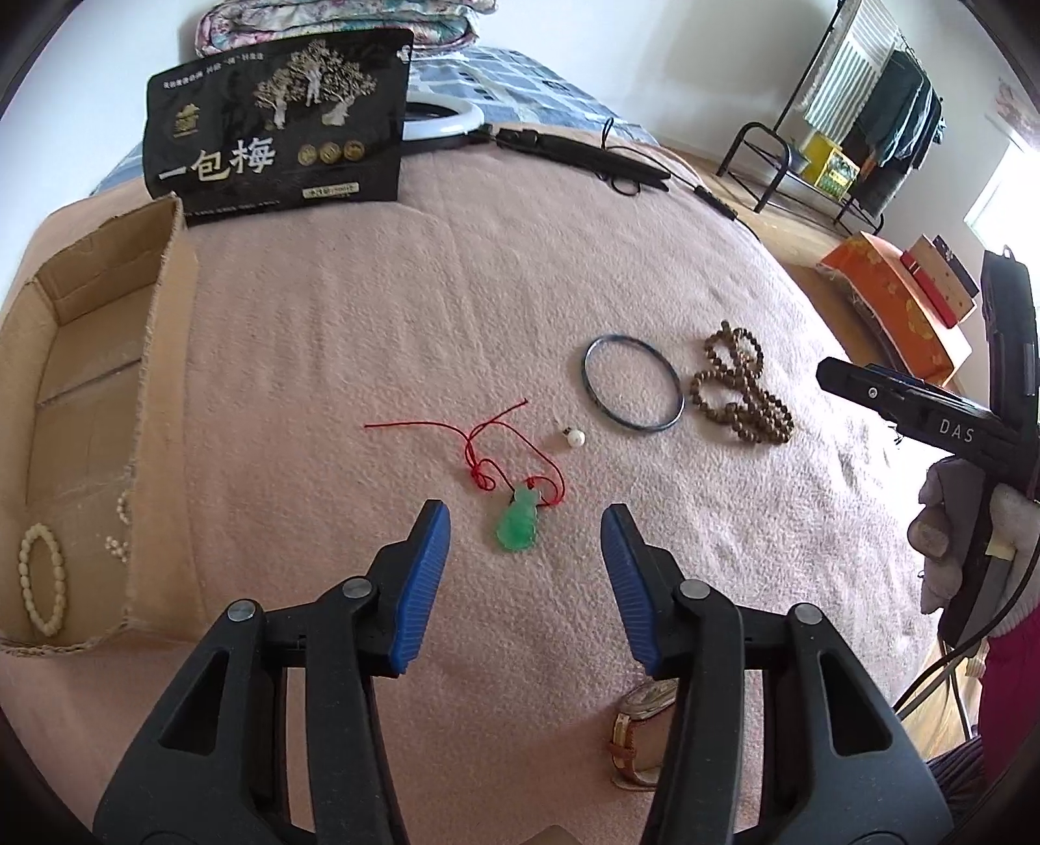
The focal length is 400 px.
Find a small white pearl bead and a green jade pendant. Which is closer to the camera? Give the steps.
Small white pearl bead: at (576, 439), depth ≈ 20.3 cm
Green jade pendant: at (518, 528), depth ≈ 17.5 cm
Depths: 17.5 < 20.3
Closer to the camera: green jade pendant
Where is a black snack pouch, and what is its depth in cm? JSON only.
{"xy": [281, 124], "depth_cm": 20.8}
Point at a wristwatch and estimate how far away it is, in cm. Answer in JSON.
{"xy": [634, 734], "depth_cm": 12.2}
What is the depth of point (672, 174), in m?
0.463
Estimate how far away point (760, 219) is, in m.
1.403
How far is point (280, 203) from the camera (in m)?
0.252
